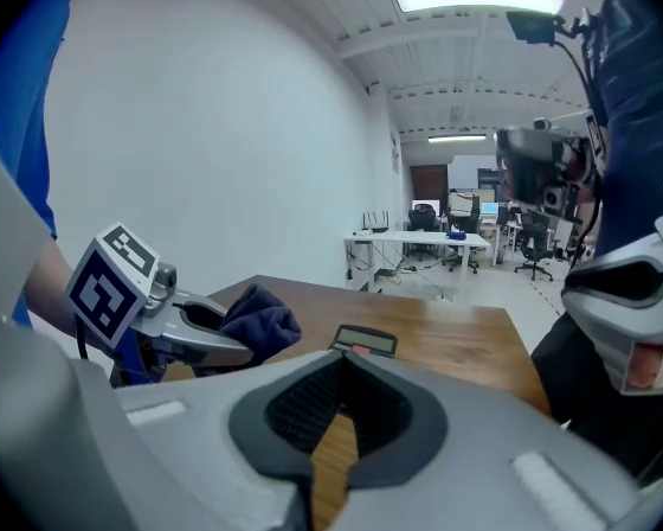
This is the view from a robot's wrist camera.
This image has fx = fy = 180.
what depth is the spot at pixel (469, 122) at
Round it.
239 centimetres
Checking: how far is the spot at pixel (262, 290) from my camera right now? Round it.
19 centimetres
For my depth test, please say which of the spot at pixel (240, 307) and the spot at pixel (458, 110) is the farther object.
The spot at pixel (458, 110)
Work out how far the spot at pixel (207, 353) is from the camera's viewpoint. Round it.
15 centimetres
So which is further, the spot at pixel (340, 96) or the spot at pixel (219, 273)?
The spot at pixel (340, 96)
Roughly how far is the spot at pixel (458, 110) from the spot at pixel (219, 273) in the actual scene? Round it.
422 centimetres
